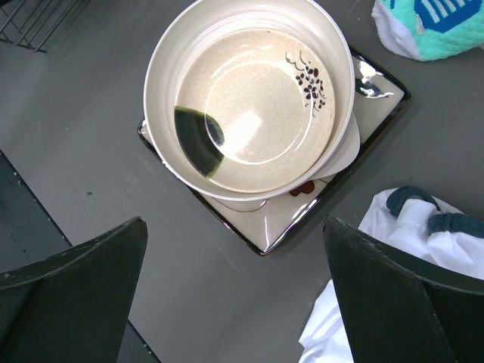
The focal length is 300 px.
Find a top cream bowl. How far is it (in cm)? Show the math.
Position in the image: (206, 22)
Endpoints: (144, 100), (353, 100)
Span in the image = 353 - 144 = 209 px
Real span ~ 19.6 cm
Depth = focal length * real span / span in the image = 300 * 19.6 / 209 = 28.1 cm
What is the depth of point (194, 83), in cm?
29.1
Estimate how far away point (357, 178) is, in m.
0.29
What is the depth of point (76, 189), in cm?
39.0
